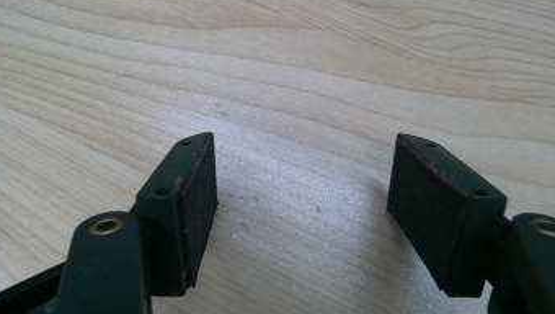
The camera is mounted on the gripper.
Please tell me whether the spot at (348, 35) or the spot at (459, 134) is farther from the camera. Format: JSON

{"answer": "spot at (348, 35)"}

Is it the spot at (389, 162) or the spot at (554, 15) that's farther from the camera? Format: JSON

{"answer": "spot at (554, 15)"}

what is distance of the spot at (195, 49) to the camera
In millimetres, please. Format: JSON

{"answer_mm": 141}

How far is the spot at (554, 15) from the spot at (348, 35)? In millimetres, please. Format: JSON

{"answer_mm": 90}

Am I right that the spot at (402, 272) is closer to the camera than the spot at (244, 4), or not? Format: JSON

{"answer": true}

